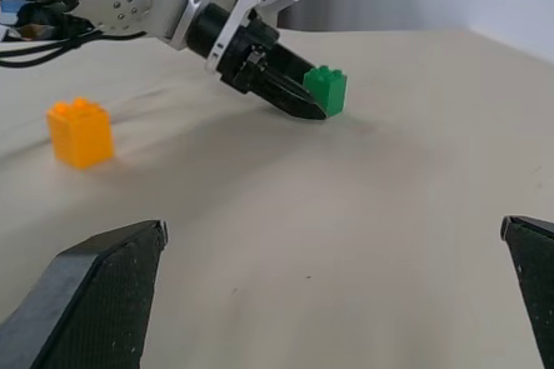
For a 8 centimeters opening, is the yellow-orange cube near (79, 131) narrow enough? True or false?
true

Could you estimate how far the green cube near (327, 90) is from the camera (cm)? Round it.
about 46 centimeters

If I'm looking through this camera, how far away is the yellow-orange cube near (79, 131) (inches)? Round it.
about 14 inches

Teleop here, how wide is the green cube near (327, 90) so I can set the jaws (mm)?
about 37 millimeters

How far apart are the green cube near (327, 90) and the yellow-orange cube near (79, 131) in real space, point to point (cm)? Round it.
about 22 centimeters

